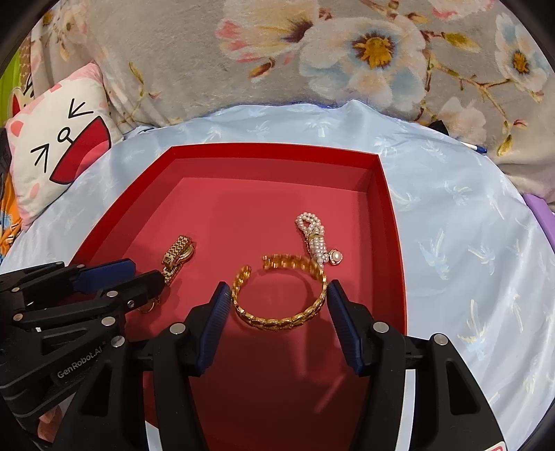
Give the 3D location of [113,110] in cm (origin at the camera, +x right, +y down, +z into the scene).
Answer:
(-45.9, -34.2, 39.0)

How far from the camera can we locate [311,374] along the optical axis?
11.2cm

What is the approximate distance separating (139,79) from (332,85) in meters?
0.417

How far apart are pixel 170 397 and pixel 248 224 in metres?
0.166

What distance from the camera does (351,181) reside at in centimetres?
21.3

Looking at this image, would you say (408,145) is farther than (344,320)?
Yes

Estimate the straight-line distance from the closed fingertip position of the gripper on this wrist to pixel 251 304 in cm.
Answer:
3.1

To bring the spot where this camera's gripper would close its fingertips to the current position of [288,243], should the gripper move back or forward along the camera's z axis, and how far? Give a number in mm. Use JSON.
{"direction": "forward", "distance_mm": 52}

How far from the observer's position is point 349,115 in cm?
29.1

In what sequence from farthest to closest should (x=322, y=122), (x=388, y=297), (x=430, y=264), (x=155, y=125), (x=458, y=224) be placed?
(x=155, y=125) > (x=322, y=122) > (x=458, y=224) > (x=430, y=264) > (x=388, y=297)

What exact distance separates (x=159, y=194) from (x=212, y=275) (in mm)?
134

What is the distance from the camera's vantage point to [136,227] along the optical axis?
0.196 m

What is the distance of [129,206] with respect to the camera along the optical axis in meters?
0.182

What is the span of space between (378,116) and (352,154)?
17.1cm

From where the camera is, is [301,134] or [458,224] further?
[301,134]

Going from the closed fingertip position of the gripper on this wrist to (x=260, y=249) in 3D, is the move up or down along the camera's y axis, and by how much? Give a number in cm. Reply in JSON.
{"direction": "up", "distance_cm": 2.3}

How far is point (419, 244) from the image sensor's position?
6.68 inches

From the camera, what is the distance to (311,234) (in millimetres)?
169

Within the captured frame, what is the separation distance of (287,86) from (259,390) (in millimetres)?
424

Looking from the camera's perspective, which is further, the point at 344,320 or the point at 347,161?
the point at 347,161

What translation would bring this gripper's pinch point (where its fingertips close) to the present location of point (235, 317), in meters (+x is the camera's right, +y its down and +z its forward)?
(-0.031, 0.022, 0.011)

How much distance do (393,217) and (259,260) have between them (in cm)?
10.6

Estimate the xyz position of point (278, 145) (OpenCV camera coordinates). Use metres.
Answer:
(0.000, -0.088, 0.205)

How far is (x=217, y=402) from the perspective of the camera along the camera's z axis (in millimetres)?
101

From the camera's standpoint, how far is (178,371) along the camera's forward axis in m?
0.052

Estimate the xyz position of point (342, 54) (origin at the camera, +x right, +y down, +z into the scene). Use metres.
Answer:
(0.102, -0.288, 0.245)

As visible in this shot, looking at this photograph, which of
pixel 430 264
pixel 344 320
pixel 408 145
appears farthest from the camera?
pixel 408 145
